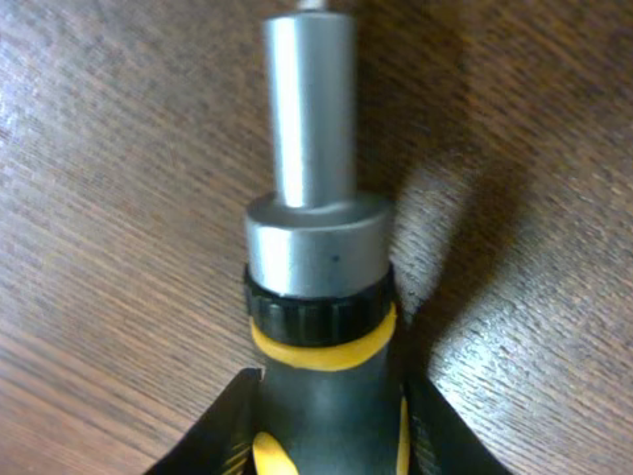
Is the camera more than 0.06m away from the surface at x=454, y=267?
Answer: Yes.
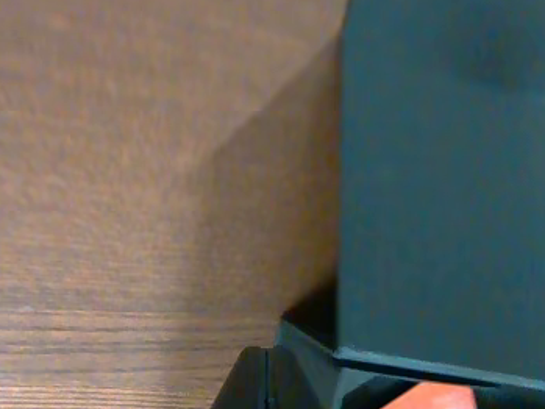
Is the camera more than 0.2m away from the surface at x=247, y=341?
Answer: Yes.
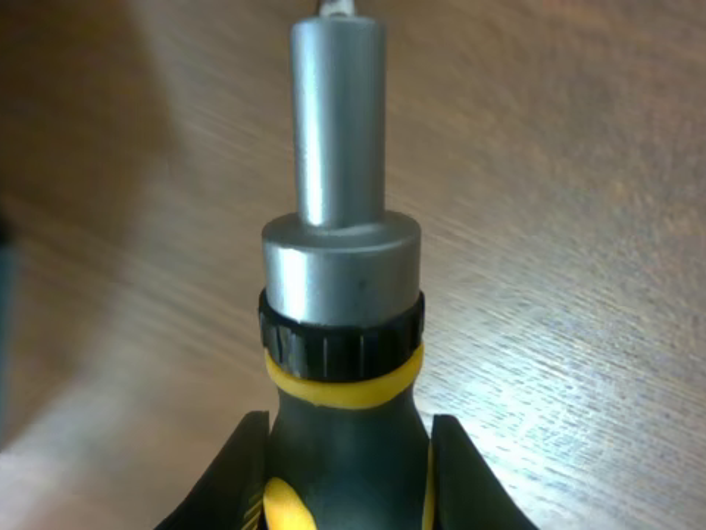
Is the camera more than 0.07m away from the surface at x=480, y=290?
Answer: Yes.
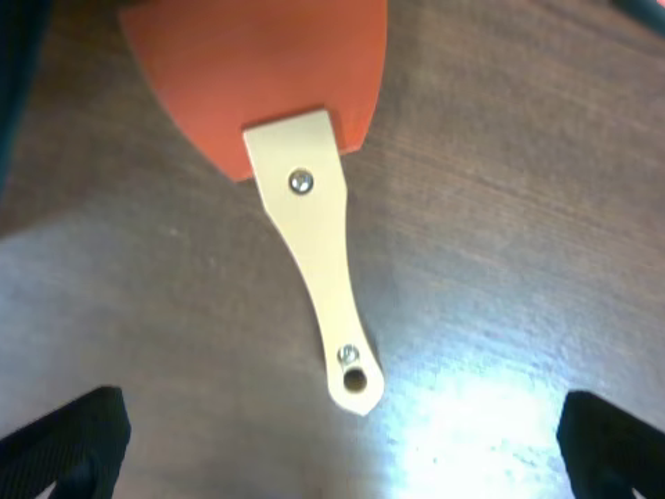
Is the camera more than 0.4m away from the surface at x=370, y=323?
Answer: No.
